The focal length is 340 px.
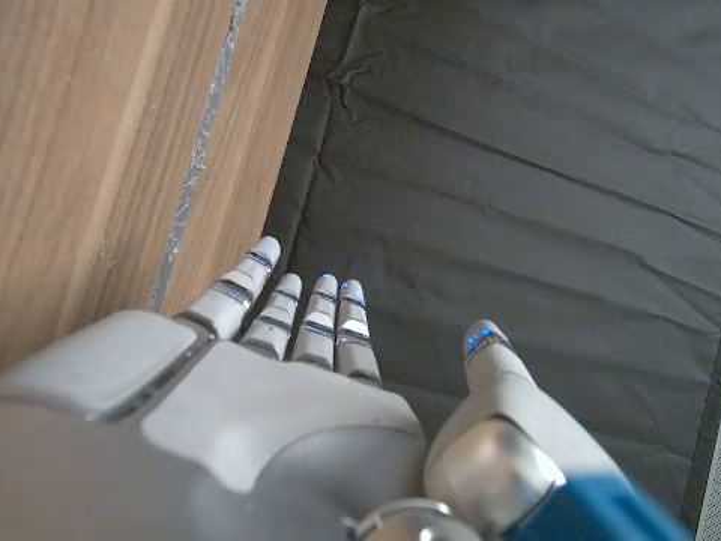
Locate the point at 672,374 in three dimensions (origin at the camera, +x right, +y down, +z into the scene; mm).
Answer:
(538, 167, 567)

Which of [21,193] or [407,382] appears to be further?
[407,382]

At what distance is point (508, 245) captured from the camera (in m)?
0.550

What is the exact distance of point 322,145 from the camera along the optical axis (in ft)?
1.746

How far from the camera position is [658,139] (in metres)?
0.585

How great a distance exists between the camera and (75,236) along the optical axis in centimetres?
16.5

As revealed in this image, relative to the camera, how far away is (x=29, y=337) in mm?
152

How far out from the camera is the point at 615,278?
1.854 ft

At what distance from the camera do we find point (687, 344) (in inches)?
22.54

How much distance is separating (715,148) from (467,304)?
0.523 metres

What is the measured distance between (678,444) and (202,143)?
0.820 meters

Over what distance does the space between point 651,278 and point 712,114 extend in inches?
11.65

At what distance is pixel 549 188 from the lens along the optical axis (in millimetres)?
562

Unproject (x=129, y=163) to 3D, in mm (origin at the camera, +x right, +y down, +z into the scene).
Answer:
(-126, -54, 188)

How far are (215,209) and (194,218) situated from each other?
38mm

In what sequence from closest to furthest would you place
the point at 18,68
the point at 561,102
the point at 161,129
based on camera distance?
the point at 18,68
the point at 161,129
the point at 561,102

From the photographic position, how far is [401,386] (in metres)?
0.525

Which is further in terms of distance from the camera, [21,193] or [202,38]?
[202,38]

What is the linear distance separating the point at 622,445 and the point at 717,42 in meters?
0.676

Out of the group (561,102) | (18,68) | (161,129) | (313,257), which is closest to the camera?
(18,68)

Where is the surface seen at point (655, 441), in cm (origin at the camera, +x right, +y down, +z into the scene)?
(50.5, 27.0, 55.9)

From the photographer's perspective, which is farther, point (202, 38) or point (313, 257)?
point (313, 257)

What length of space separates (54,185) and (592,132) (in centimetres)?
70.2
